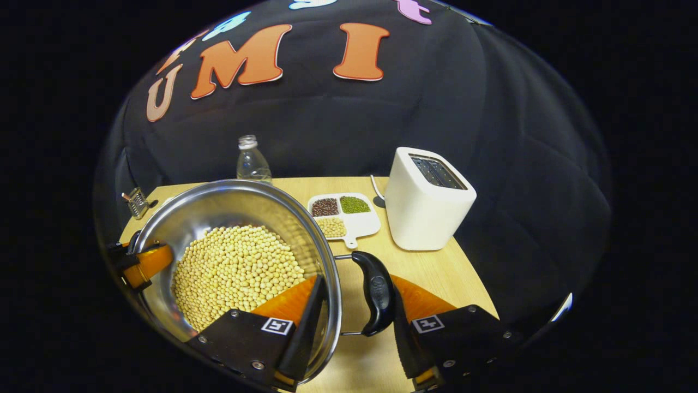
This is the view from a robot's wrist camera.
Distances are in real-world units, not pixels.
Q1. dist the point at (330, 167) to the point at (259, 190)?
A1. Roughly 45.2cm.

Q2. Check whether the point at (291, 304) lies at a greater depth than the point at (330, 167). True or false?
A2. False

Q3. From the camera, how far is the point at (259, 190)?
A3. Somewhere near 18.3cm.

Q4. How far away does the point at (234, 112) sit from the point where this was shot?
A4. It's about 40.9cm away.

